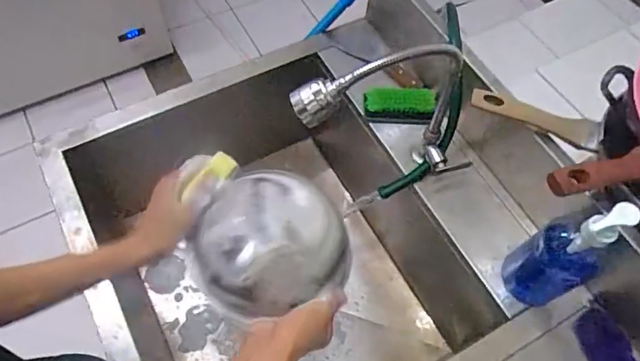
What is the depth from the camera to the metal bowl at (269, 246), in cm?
52.9
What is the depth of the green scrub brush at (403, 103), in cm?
88.5
